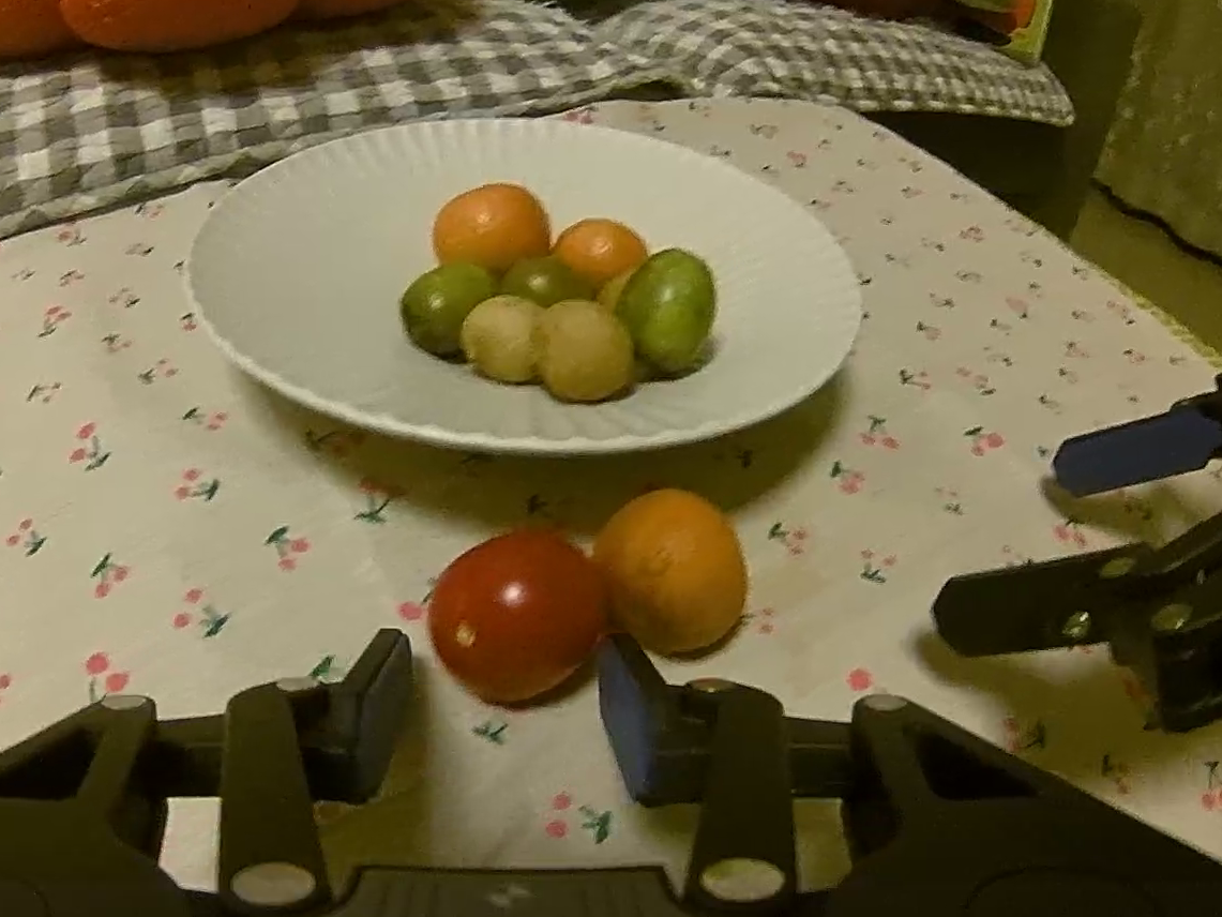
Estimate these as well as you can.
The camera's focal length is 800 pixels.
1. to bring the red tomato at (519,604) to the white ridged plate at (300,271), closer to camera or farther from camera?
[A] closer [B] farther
[B] farther
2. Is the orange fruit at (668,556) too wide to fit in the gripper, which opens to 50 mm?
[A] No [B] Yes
[A] No
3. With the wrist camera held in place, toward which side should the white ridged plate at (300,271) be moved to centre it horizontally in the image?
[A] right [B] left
[A] right
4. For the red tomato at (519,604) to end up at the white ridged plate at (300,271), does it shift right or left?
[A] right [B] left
[B] left
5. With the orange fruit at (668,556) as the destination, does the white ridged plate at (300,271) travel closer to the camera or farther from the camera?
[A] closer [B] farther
[A] closer
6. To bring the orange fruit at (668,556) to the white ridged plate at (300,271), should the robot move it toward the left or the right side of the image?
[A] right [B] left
[B] left
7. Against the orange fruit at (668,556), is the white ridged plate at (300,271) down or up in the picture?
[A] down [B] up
[B] up
